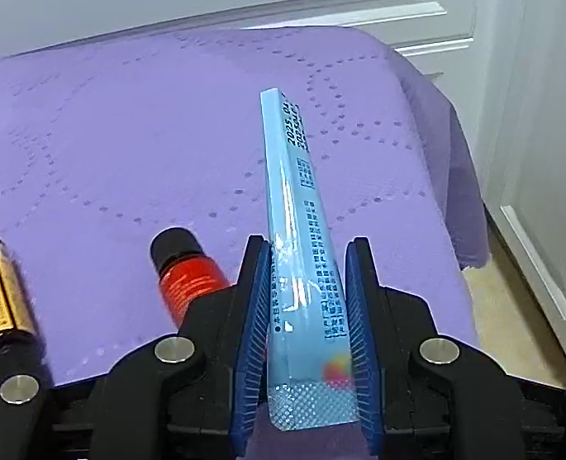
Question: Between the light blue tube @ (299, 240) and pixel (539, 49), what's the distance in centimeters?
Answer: 60.7 centimeters

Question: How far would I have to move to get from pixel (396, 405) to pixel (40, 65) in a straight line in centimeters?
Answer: 34.8 centimeters

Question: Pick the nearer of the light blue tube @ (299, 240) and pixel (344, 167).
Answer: the light blue tube @ (299, 240)

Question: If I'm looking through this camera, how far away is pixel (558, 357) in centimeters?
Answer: 74.8 centimeters

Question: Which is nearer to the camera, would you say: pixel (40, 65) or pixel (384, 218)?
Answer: pixel (384, 218)

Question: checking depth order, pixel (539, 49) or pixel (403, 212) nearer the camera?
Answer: pixel (403, 212)

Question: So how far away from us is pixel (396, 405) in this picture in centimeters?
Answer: 7.5 centimeters

